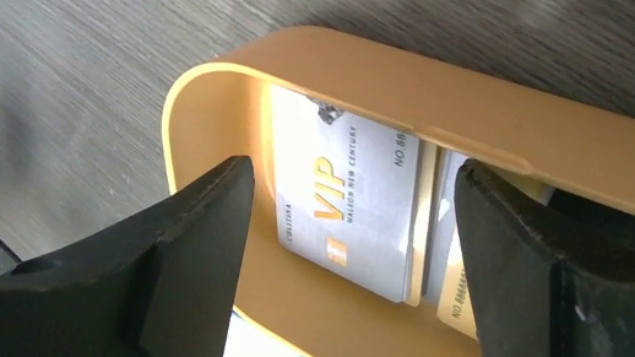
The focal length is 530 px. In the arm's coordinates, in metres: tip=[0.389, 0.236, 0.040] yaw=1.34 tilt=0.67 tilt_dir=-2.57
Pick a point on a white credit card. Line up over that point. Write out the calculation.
White credit card: at (347, 162)
Spot straight below the gripper: (372, 149)
Error right in the picture ≈ -0.009 m
Error up in the picture ≈ -0.007 m
Picture right, in the arm's axes = (cos(yaw), sin(yaw)) = (cos(1.34), sin(1.34)) = (0.229, 0.973)
Picture up, in the arm's axes = (-sin(yaw), cos(yaw)) = (-0.973, 0.229)
Move = error right × picture right + error up × picture up = -0.009 × (0.229, 0.973) + (-0.007) × (-0.973, 0.229) = (0.005, -0.010) m
Goal = tip + move = (0.389, 0.236) + (0.005, -0.010) = (0.394, 0.226) m
Distance to move = √(0.005² + (-0.010)²) = 0.011 m
Already lined up (within 0.02 m)? 0.011 < 0.02, so yes
